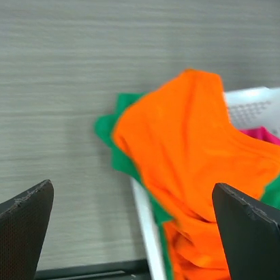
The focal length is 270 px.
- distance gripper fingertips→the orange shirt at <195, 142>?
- 16.5 centimeters.
